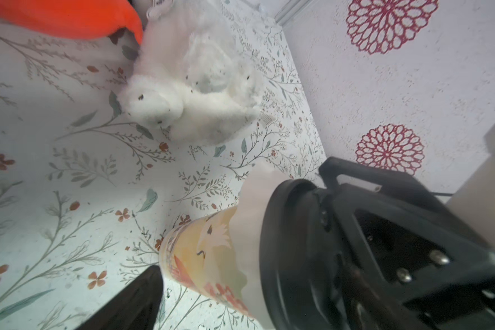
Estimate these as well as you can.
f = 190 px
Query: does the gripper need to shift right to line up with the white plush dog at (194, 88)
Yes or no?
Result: No
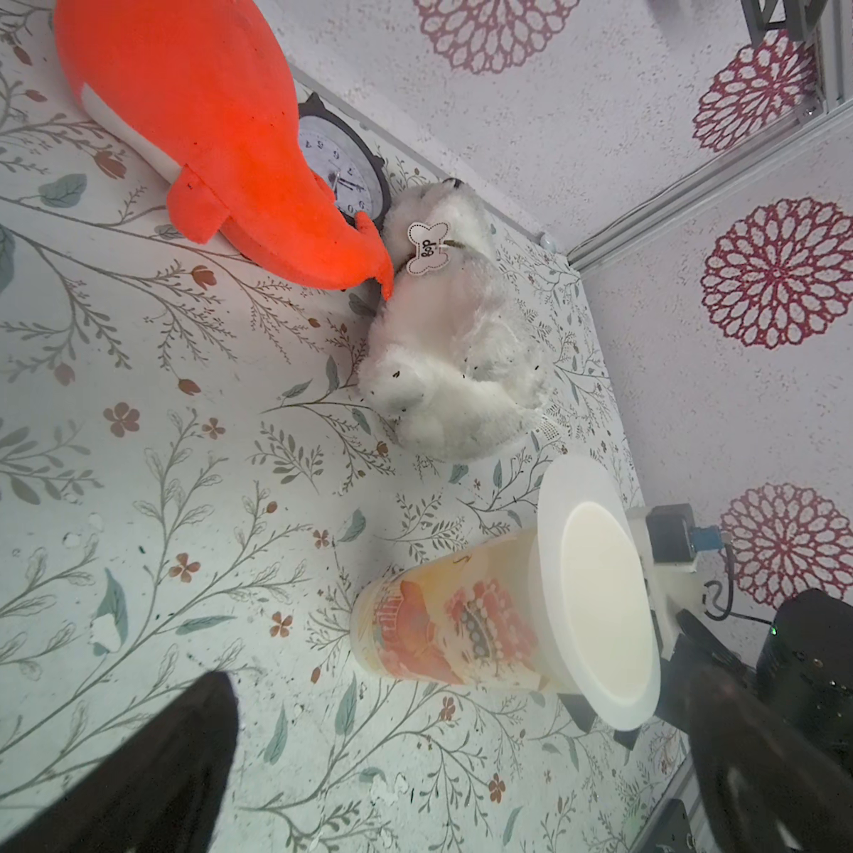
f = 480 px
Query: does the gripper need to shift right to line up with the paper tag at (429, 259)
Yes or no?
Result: No
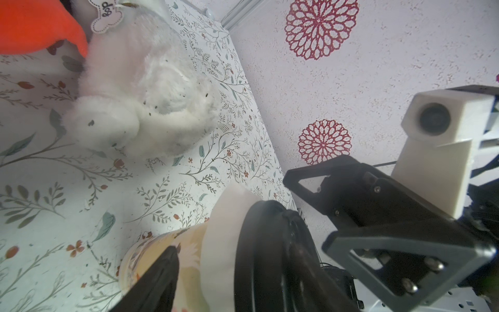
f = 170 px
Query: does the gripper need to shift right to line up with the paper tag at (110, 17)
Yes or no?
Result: No
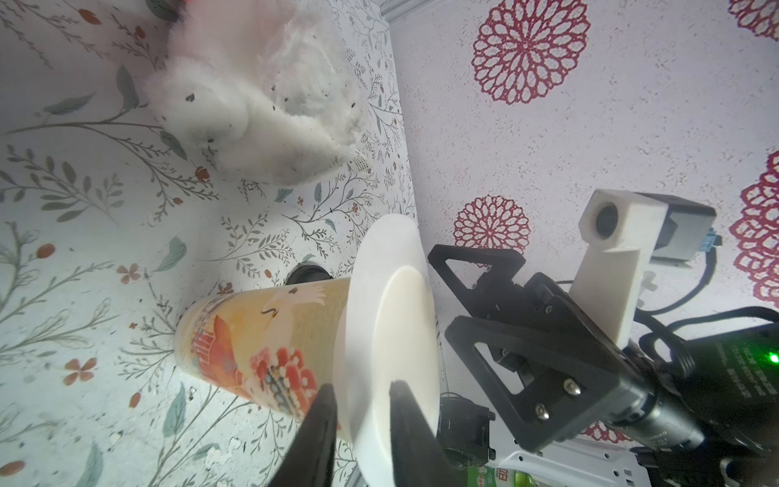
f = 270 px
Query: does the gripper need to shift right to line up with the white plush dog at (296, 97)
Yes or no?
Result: No
